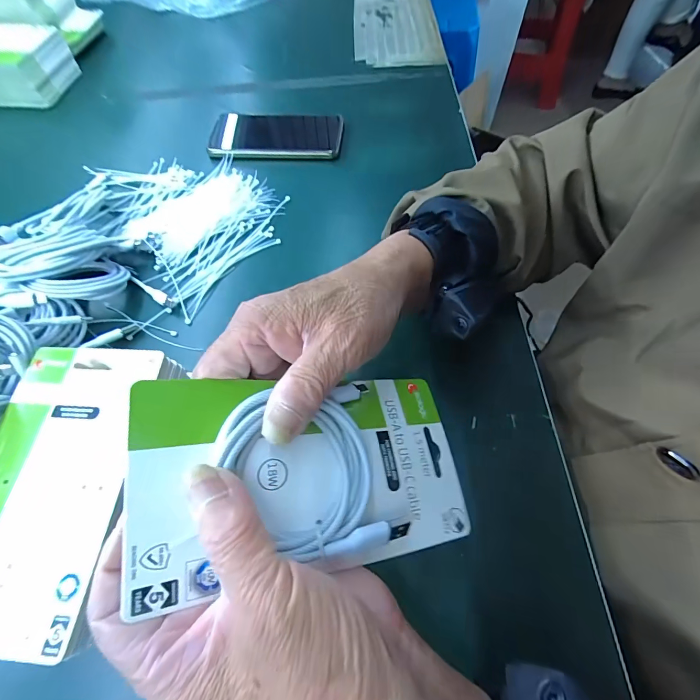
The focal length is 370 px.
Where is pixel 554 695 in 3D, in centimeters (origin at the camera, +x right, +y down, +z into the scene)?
(7.3, 12.4, 13.1)

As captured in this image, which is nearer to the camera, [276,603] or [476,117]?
[276,603]

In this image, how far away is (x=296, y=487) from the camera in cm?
18.3

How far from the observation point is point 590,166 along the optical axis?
0.28 m

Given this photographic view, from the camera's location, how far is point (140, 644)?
14.2 cm

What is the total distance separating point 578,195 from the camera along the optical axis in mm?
290

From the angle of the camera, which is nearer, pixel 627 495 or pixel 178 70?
pixel 627 495

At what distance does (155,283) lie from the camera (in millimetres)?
362

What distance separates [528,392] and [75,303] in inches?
15.68

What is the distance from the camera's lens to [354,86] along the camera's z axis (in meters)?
0.51

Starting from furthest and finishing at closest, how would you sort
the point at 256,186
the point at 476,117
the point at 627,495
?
1. the point at 476,117
2. the point at 256,186
3. the point at 627,495

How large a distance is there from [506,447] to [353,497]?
0.15 meters

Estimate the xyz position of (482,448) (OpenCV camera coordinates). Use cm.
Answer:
(10.1, 7.5, 27.8)

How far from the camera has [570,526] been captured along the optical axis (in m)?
0.25

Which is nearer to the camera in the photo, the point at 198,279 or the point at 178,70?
the point at 198,279

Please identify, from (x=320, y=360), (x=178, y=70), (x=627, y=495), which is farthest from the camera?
(x=178, y=70)

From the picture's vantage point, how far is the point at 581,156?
0.917ft

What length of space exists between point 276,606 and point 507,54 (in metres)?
1.70

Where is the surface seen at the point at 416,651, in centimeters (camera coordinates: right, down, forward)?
(2.8, 12.9, 15.6)

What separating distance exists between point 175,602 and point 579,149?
1.260 ft

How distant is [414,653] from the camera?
0.15 m

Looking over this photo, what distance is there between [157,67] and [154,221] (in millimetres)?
444
